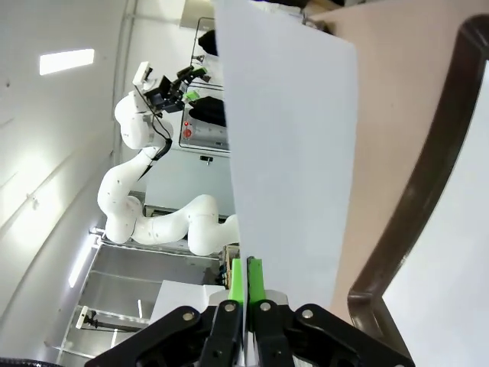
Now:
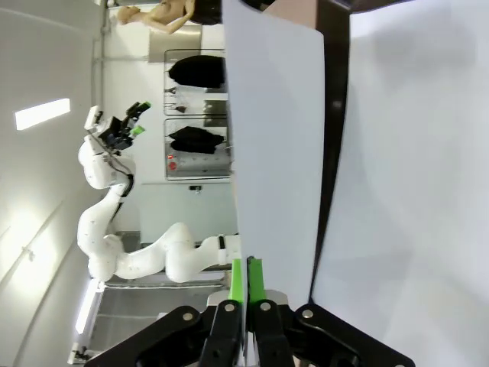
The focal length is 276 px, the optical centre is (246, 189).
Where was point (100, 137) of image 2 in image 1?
[145, 95]
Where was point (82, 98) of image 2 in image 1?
[108, 51]
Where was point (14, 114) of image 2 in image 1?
[39, 57]
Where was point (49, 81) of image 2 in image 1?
[78, 30]
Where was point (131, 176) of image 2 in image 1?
[169, 140]
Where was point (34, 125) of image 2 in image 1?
[56, 72]
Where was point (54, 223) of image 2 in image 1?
[61, 174]
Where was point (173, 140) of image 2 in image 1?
[191, 107]
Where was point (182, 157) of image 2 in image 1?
[198, 125]
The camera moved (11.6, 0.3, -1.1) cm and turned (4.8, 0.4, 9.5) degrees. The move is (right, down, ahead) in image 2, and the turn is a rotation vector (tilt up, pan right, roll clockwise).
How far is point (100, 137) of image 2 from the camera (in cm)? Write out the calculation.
In image 1: (145, 95)
Lens distortion: too large to triangulate
Depth ~ 72.2 cm
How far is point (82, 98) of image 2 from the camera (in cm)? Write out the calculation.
In image 1: (108, 51)
Lens distortion: too large to triangulate
Depth ~ 323.3 cm
